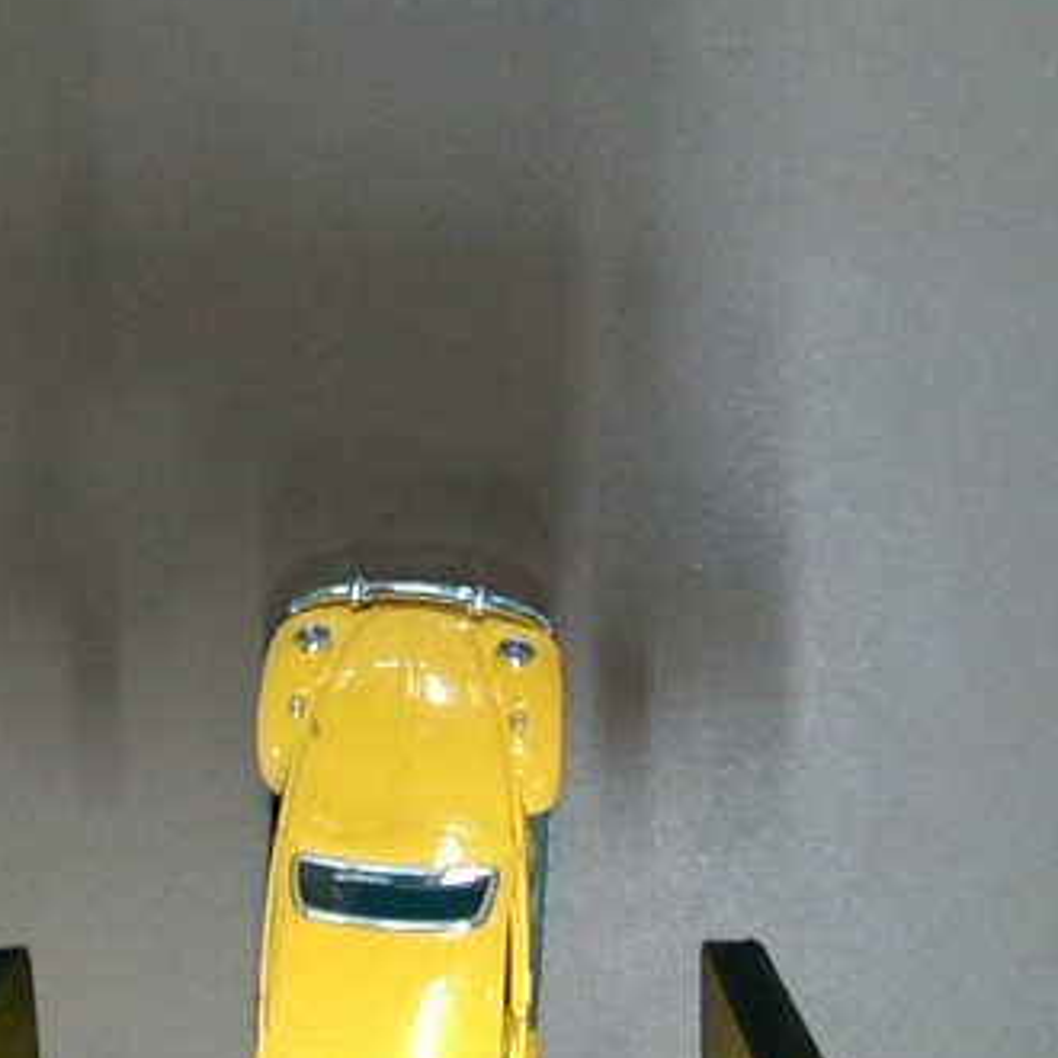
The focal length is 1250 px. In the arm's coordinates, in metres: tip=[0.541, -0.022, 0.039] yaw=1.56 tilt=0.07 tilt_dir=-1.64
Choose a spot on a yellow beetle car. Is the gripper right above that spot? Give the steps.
Yellow beetle car: at (415, 722)
Going straight down, the gripper lands at: (376, 950)
Error right in the picture ≈ 0.005 m
Error up in the picture ≈ 0.030 m
Picture right, in the arm's axes = (cos(yaw), sin(yaw)) = (cos(1.56), sin(1.56)) = (0.011, 1.000)
Picture up, in the arm's axes = (-sin(yaw), cos(yaw)) = (-1.000, 0.011)
Move = error right × picture right + error up × picture up = 0.005 × (0.011, 1.000) + 0.030 × (-1.000, 0.011) = (-0.030, 0.005) m
Target = tip + move = (0.541, -0.022) + (-0.030, 0.005) = (0.511, -0.017) m
Length of the move = √((-0.030)² + 0.005²) = 0.030 m
Lined up (within 0.02 m)? 0.030 ≥ 0.02, so no
